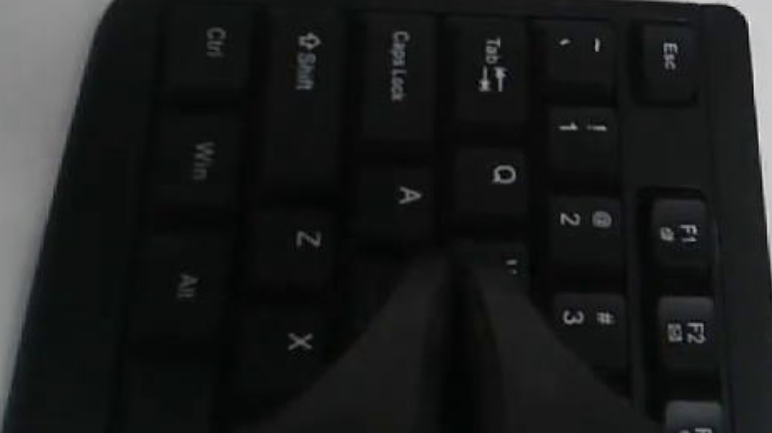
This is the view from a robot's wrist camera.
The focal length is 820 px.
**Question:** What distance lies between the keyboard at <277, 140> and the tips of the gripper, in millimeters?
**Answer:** 61 mm

